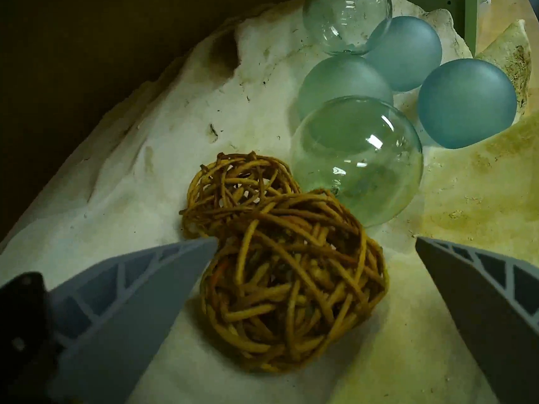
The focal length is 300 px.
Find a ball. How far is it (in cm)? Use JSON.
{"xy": [467, 98], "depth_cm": 25.2}
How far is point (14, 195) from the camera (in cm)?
22.1
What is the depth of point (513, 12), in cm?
91.2
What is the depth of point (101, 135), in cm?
21.9
